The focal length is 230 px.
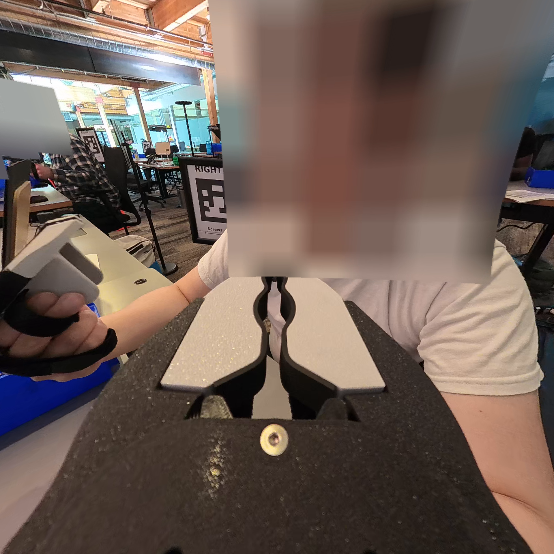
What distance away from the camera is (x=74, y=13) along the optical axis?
12.587ft

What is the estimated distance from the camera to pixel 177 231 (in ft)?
10.543

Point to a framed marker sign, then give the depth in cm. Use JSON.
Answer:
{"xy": [207, 200], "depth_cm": 82.8}

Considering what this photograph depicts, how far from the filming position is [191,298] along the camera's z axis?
0.480 metres

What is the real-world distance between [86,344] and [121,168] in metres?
2.259

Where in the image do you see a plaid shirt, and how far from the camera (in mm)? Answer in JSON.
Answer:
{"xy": [81, 179], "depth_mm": 1714}

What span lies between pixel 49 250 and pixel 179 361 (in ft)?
0.606

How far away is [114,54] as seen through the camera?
4563 mm

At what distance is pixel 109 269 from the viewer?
2.791 feet

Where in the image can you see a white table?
(120, 269)

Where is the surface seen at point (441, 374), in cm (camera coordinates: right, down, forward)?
(18.1, 10.7, 25.7)

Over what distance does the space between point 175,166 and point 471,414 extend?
475.9cm

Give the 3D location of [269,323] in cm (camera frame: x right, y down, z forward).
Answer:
(-3.1, 18.1, 89.9)

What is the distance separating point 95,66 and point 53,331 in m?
6.735

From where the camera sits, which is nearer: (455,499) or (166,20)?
(455,499)

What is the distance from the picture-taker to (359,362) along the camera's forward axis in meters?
0.071

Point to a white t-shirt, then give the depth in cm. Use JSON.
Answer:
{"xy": [461, 336], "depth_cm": 25.2}

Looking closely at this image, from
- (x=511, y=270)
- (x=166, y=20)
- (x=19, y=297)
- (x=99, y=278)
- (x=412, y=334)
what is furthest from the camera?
(x=166, y=20)

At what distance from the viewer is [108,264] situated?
34.99 inches

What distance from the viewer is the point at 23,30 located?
3.558m

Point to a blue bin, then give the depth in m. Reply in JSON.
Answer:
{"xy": [45, 398], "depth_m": 0.354}

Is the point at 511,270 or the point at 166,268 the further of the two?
the point at 166,268
